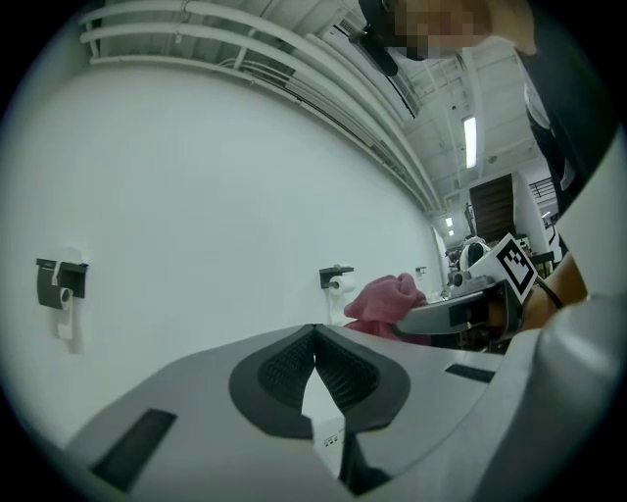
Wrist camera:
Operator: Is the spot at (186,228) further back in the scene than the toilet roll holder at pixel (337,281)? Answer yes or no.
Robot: no
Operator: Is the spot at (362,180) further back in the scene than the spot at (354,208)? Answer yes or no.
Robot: yes
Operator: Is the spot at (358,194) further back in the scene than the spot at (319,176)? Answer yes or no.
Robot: yes
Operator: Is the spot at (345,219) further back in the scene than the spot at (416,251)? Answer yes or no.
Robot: no
